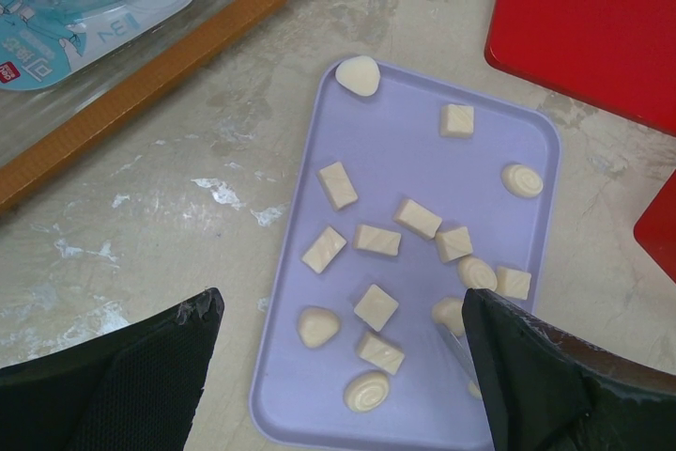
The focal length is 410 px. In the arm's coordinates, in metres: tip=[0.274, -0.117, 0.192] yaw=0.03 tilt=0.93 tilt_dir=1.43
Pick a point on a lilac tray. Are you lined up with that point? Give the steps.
Lilac tray: at (373, 132)
Spot straight below the gripper: (312, 277)
Gap right in the image: about 0.048 m
Gap up in the image: about 0.119 m
Image right, in the arm's axes = (cos(yaw), sin(yaw)) = (cos(0.03), sin(0.03)) = (1.000, 0.030)
Image up, in the arm's axes = (-sin(yaw), cos(yaw)) = (-0.030, 1.000)
Move = gap right * image right + gap up * image up = 0.048 * (1.000, 0.030) + 0.119 * (-0.030, 1.000) = (0.044, 0.120) m
Goal = tip + move = (0.274, -0.117) + (0.044, 0.120) = (0.318, 0.003) m
Distance to move = sqrt(0.044^2 + 0.120^2) = 0.128 m
Lined up (within 0.02 m)? 0.128 >= 0.02, so no
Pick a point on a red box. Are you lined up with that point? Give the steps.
Red box: at (668, 229)
Spot straight below the gripper: (312, 277)
Gap right in the image: about 0.307 m
Gap up in the image: about 0.041 m
Image right, in the arm's axes = (cos(yaw), sin(yaw)) = (cos(0.03), sin(0.03)) = (1.000, 0.030)
Image up, in the arm's axes = (-sin(yaw), cos(yaw)) = (-0.030, 1.000)
Move = gap right * image right + gap up * image up = 0.307 * (1.000, 0.030) + 0.041 * (-0.030, 1.000) = (0.306, 0.050) m
Goal = tip + move = (0.274, -0.117) + (0.306, 0.050) = (0.580, -0.067) m
Distance to move = sqrt(0.306^2 + 0.050^2) = 0.310 m
Lined up (within 0.02 m)? 0.310 >= 0.02, so no
